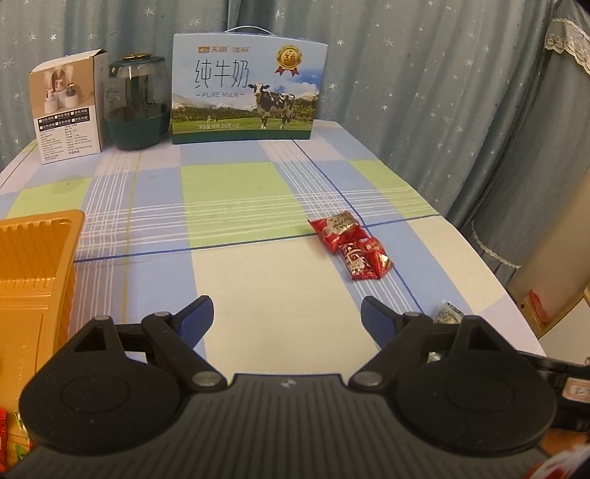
(1) Which has the larger depth value, the surface at x=491, y=413 or the surface at x=211, y=286?
Solution: surface at x=211, y=286
(2) From where the camera sits, does the surface at x=305, y=215 lie nearer than the surface at x=313, y=109?
Solution: Yes.
(3) Tell me the distance between the camera and the surface at x=225, y=167. Answer in meters. Leave out the unit.
Solution: 0.410
(4) Let me know the depth of the surface at x=285, y=7. Answer in meters. Leave out the unit.
Solution: 0.468
